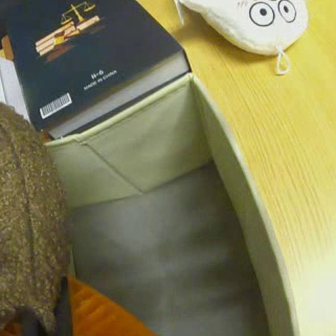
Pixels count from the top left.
(1) how far away is the dark book @ column 93, row 41 from the open storage box @ column 167, row 213
Solution: 0.229m
(2) What's the range from the camera to the dark book @ column 93, row 41?
Solution: 0.345m
(3) depth from camera for the open storage box @ column 167, row 213
Solution: 0.376m
(4) Of pixel column 87, row 241 and pixel column 220, row 294, which has the smaller depth?
Solution: pixel column 220, row 294
(5) How far off is pixel column 164, row 51 from pixel column 220, row 294?
Solution: 0.277m
